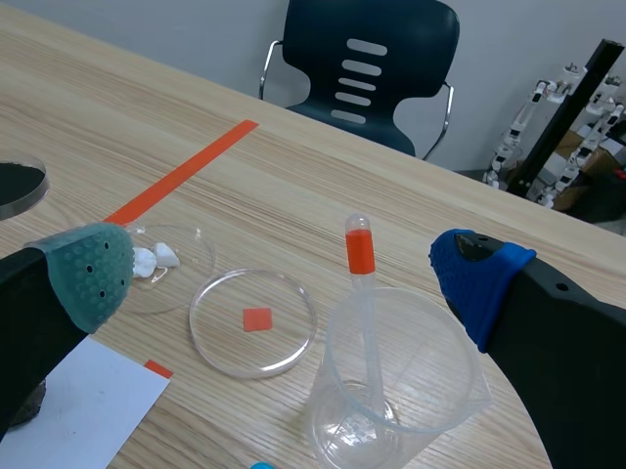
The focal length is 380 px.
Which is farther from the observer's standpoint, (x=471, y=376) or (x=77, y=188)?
(x=77, y=188)

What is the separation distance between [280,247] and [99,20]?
1051 mm

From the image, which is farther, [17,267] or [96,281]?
[96,281]

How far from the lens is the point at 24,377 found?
0.254 feet

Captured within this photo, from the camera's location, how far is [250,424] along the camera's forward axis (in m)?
0.234

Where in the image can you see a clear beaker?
(429, 332)

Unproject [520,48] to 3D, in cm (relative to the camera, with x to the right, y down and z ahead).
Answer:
(57.1, -52.2, 107.1)

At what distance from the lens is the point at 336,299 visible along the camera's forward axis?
0.316 metres

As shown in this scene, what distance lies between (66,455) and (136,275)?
120 millimetres

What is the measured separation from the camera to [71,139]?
0.396 metres

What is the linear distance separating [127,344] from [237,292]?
0.084 meters

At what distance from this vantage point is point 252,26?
1077 millimetres

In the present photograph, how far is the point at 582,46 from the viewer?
41.30 inches

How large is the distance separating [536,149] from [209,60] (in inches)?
39.69

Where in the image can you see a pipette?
(361, 252)

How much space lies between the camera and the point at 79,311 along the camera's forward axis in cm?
9.0

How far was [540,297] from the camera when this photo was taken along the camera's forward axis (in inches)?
3.04

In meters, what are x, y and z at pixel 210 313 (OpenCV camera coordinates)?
(-0.080, 0.060, 0.282)
